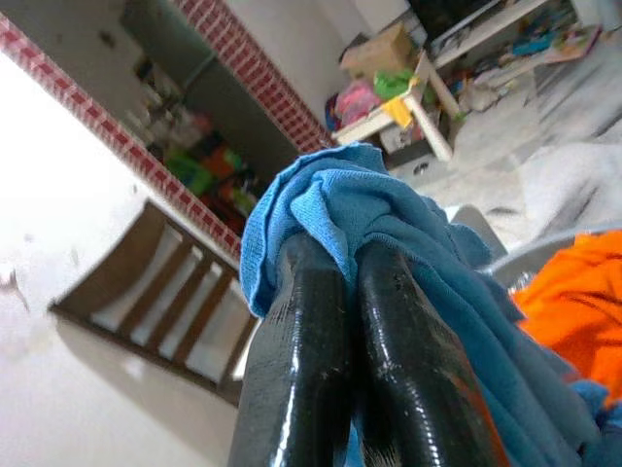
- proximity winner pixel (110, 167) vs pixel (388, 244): pixel (388, 244)
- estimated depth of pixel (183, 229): 116 cm
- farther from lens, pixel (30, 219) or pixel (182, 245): pixel (182, 245)
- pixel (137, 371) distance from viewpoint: 97 cm
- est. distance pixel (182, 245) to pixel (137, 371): 35 cm
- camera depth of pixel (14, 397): 81 cm
